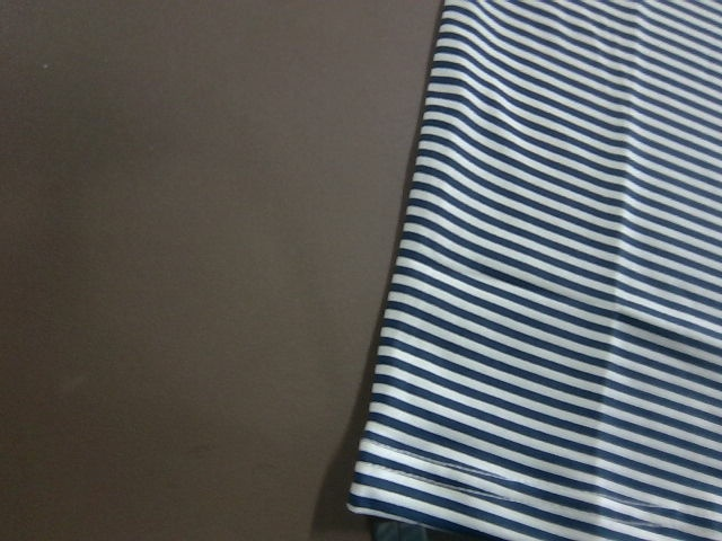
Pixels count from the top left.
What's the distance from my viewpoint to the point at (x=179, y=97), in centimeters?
I'd estimate 18.6 cm.
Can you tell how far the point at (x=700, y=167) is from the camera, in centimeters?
I'd estimate 21.8 cm.
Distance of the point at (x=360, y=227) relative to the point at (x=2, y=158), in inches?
Roughly 4.7 in.
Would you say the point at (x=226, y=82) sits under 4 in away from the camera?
no
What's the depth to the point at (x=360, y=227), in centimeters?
About 18.7 cm from the camera.
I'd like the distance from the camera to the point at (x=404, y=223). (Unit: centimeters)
About 18.9 cm.
